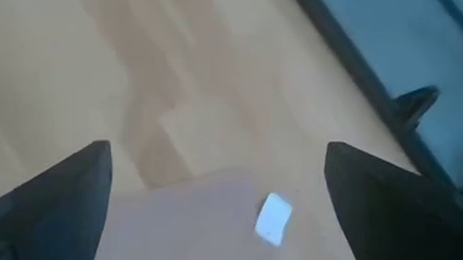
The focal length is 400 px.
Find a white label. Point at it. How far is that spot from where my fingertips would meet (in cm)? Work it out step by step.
Where the fingertips would meet: pixel (227, 165), depth ≈ 10.9 cm
White label: pixel (274, 217), depth ≈ 42.5 cm
Forward = object depth - fingertip depth = 42.5 - 10.9 = 31.6 cm
Right of the fingertips ≈ 8.1 cm
Down from the fingertips ≈ 11.0 cm
Distance = sqrt(forward^2 + right^2 + down^2) = sqrt(31.6^2 + 8.1^2 + 11.0^2) = 34.4 cm
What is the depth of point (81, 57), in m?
0.441
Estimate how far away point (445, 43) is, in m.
1.646
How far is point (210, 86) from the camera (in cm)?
46.2
